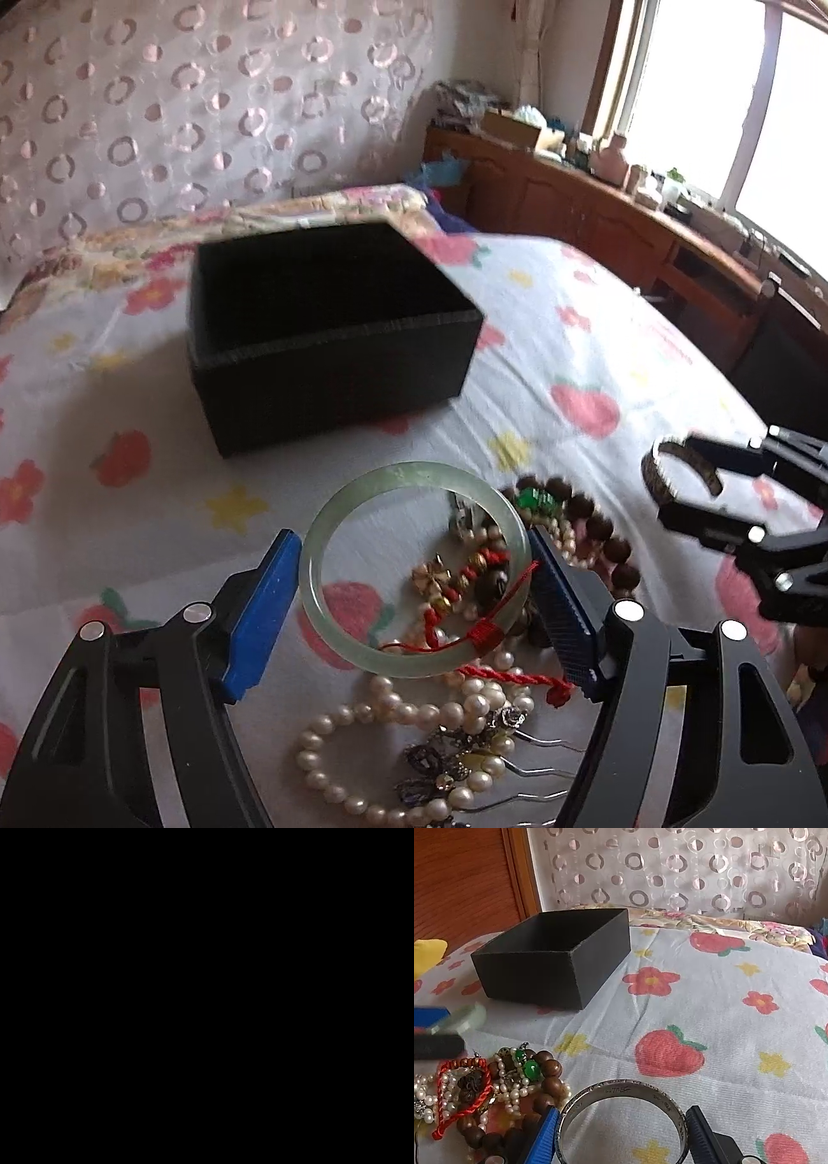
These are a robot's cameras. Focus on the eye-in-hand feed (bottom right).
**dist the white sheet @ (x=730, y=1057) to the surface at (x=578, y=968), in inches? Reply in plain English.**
Going straight from the white sheet @ (x=730, y=1057) to the surface at (x=578, y=968) covers 5.2 inches.

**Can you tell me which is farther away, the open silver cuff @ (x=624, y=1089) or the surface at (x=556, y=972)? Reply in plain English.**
In this photo, of the open silver cuff @ (x=624, y=1089) and the surface at (x=556, y=972), the more distant one is the surface at (x=556, y=972).

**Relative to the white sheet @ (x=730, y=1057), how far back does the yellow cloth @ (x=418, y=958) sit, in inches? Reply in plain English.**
Behind the white sheet @ (x=730, y=1057), at a greater camera distance, sits the yellow cloth @ (x=418, y=958), by 16.1 inches.

